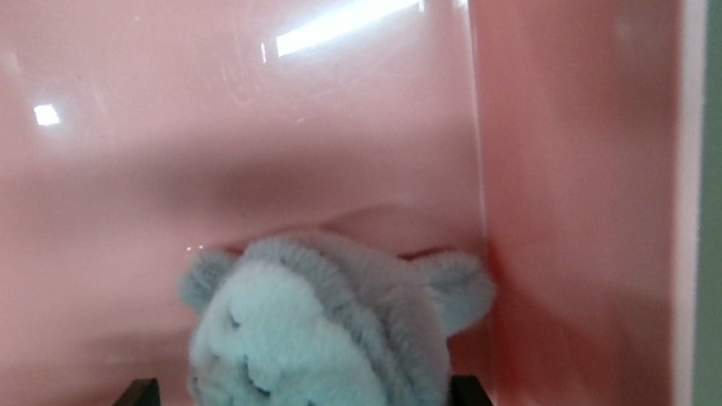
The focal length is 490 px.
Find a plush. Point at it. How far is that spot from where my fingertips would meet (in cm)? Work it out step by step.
Where the fingertips would meet: at (305, 386), depth ≈ 16.4 cm
Plush: at (318, 354), depth ≈ 12.7 cm
Forward = object depth - fingertip depth = 12.7 - 16.4 = -3.7 cm
Right of the fingertips ≈ 0.6 cm
Down from the fingertips ≈ -2.2 cm
Distance = √(forward² + right² + down²) = √((-3.7)² + 0.6² + (-2.2)²) = 4.3 cm
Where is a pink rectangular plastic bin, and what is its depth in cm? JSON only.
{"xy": [169, 77], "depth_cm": 17.2}
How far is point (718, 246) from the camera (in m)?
0.184
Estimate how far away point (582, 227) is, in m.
0.114
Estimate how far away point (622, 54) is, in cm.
9.1
